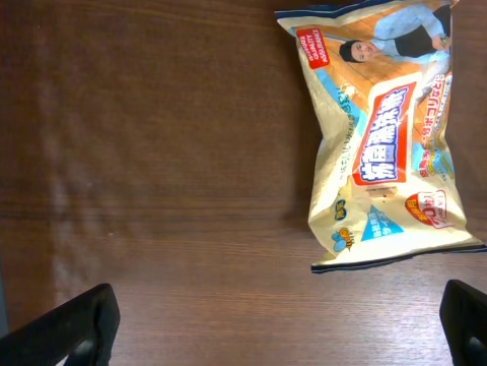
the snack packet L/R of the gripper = right
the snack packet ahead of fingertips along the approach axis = 17.2 cm
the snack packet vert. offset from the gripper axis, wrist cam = 5.9 cm up
